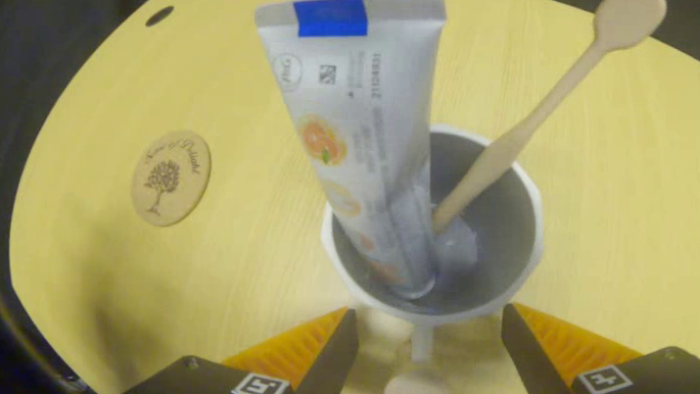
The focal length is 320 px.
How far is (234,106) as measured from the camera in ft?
0.842

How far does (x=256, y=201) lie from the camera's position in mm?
223

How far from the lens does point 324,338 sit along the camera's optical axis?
0.402 ft

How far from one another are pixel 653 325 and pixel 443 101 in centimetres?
26.9

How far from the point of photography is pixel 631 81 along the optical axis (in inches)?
7.95

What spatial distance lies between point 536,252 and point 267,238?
0.555 ft

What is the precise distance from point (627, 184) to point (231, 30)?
0.434m

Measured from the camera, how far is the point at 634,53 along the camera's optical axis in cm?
21.2

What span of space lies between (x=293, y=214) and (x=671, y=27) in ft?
1.762

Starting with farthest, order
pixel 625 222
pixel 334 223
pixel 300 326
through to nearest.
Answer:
1. pixel 625 222
2. pixel 300 326
3. pixel 334 223

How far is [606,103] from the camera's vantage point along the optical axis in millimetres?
200

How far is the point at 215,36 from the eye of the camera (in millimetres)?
302

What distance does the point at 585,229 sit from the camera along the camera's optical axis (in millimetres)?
174

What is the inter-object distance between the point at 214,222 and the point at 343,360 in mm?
147

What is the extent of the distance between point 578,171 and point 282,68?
220 millimetres

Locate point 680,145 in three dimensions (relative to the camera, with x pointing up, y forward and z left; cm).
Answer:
(4.7, 16.9, -30.6)

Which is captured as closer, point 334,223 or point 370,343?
point 334,223

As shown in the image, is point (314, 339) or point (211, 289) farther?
point (211, 289)

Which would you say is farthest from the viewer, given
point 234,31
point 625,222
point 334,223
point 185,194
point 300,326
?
point 234,31

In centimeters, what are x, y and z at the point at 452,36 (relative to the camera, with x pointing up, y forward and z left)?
(17.2, 25.1, -9.0)

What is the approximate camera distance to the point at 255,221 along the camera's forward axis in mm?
218

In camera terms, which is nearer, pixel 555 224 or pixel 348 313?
pixel 348 313

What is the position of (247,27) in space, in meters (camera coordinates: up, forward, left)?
(0.207, 0.298, 0.131)
